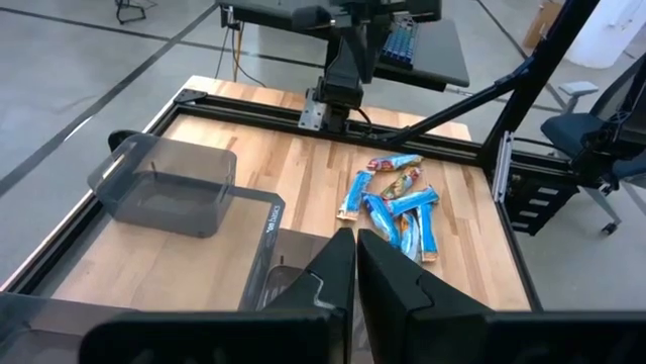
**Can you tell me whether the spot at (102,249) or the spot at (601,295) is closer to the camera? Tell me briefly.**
The spot at (102,249), by the look of it.

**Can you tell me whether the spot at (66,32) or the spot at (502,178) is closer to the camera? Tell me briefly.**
The spot at (502,178), by the look of it.

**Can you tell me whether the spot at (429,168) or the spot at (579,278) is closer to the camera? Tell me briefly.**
The spot at (429,168), by the look of it.

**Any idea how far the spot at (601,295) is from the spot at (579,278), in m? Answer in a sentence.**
My estimate is 0.11 metres.

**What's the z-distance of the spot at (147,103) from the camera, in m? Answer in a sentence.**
That's 2.22 metres.

